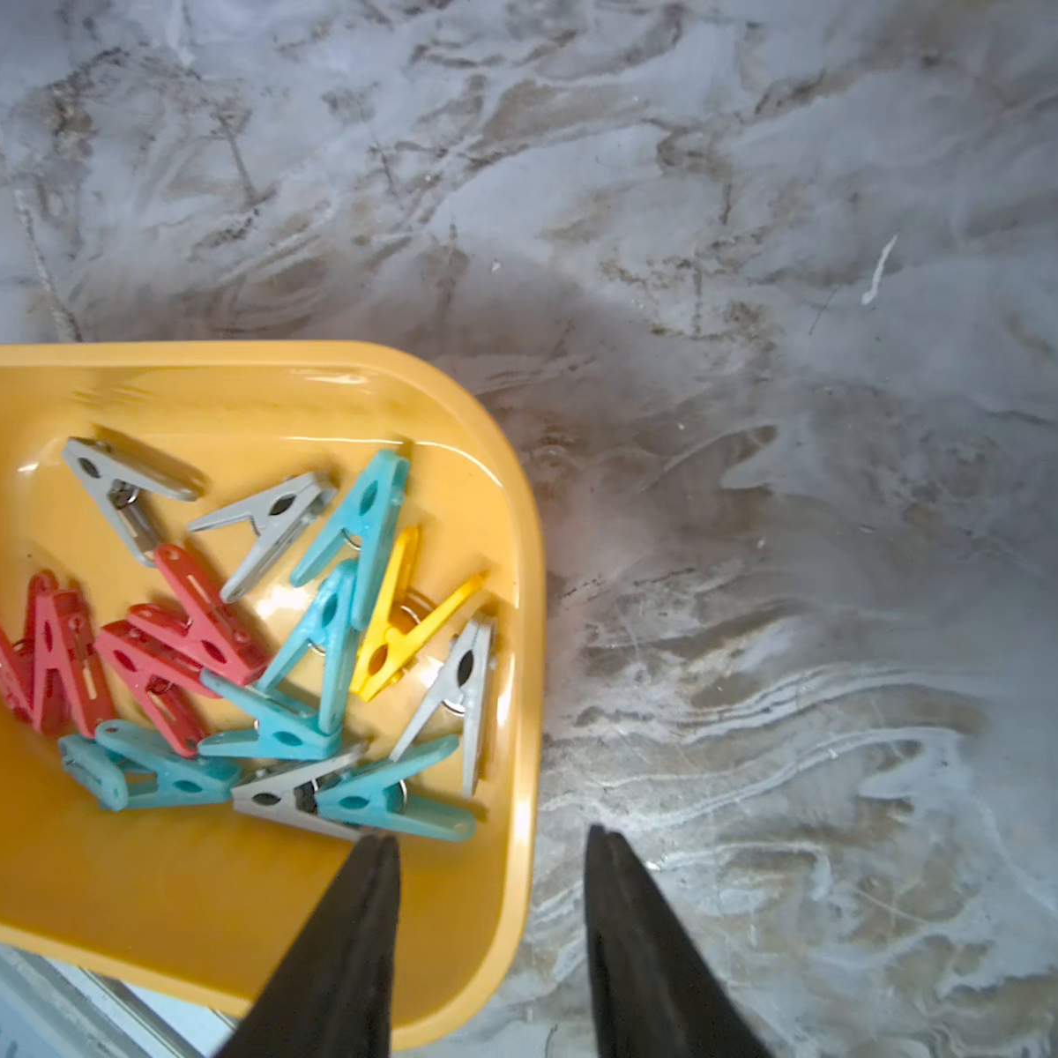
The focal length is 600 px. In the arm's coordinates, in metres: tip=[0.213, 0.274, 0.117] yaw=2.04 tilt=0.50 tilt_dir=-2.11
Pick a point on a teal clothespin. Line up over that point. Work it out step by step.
Teal clothespin: at (367, 799)
Where the gripper would land: (544, 766)
Error right in the picture ≈ -0.073 m
Error up in the picture ≈ -0.043 m
Picture right, in the arm's axes = (cos(yaw), sin(yaw)) = (cos(2.04), sin(2.04)) = (-0.452, 0.892)
Picture up, in the arm's axes = (-sin(yaw), cos(yaw)) = (-0.892, -0.452)
Move = error right × picture right + error up × picture up = -0.073 × (-0.452, 0.892) + (-0.043) × (-0.892, -0.452) = (0.071, -0.046) m
Target = tip + move = (0.213, 0.274) + (0.071, -0.046) = (0.284, 0.228) m
Distance to move = √(0.071² + (-0.046)²) = 0.085 m
Lined up to begin with (within 0.02 m)? 0.085 ≥ 0.02, so no
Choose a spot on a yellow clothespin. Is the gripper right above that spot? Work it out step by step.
Yellow clothespin: at (391, 644)
Where the gripper would land: (544, 766)
Error right in the picture ≈ -0.063 m
Error up in the picture ≈ 0.009 m
Picture right, in the arm's axes = (cos(yaw), sin(yaw)) = (cos(2.04), sin(2.04)) = (-0.452, 0.892)
Picture up, in the arm's axes = (-sin(yaw), cos(yaw)) = (-0.892, -0.452)
Move = error right × picture right + error up × picture up = -0.063 × (-0.452, 0.892) + 0.009 × (-0.892, -0.452) = (0.020, -0.060) m
Target = tip + move = (0.213, 0.274) + (0.020, -0.060) = (0.233, 0.214) m
Distance to move = √(0.020² + (-0.060)²) = 0.063 m
Lined up (within 0.02 m)? 0.063 ≥ 0.02, so no
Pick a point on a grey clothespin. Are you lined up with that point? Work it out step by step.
Grey clothespin: at (285, 509)
Where the gripper would land: (544, 766)
Error right in the picture ≈ -0.103 m
Error up in the picture ≈ 0.050 m
Picture right, in the arm's axes = (cos(yaw), sin(yaw)) = (cos(2.04), sin(2.04)) = (-0.452, 0.892)
Picture up, in the arm's axes = (-sin(yaw), cos(yaw)) = (-0.892, -0.452)
Move = error right × picture right + error up × picture up = -0.103 × (-0.452, 0.892) + 0.050 × (-0.892, -0.452) = (0.002, -0.114) m
Target = tip + move = (0.213, 0.274) + (0.002, -0.114) = (0.215, 0.160) m
Distance to move = √(0.002² + (-0.114)²) = 0.114 m
Lined up (within 0.02 m)? 0.114 ≥ 0.02, so no
